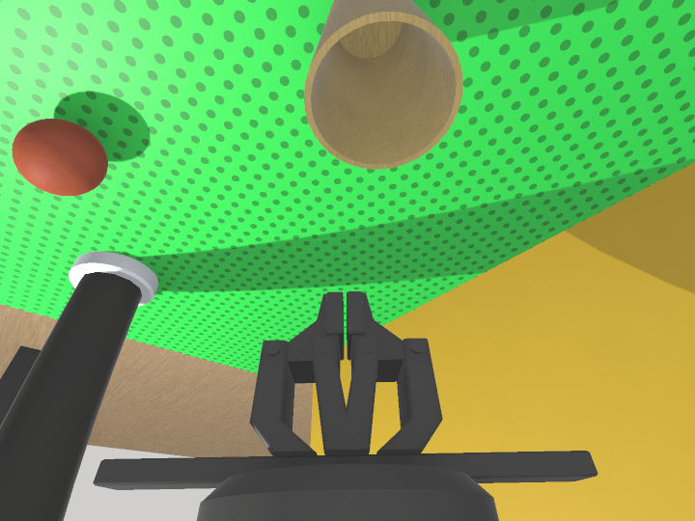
Prompt: Depth ordering question: point <218, 108> in front of the cup at <381, 83> relative to the camera?
A) Yes
B) No
Response: B

Prompt: Estimate depth: point <433, 238>.
A) 0.043 metres
B) 0.388 metres
C) 0.090 metres
D) 0.187 metres
Response: B

Prompt: Distance of point <409, 261> from the lens?
A) 0.419 metres
B) 0.900 metres
Response: A

Prompt: Need the camera-distance difference: point <560, 192> minus the ball at <60, 157>.
A) 0.047 metres
B) 0.067 metres
C) 0.095 metres
Response: C

Prompt: Estimate the distance between the camera and point <592, 387>.
A) 0.382 metres
B) 0.808 metres
Response: A

Prompt: Estimate the camera's range to point <285, 28>.
A) 0.112 metres
B) 0.078 metres
C) 0.160 metres
D) 0.229 metres
Response: D

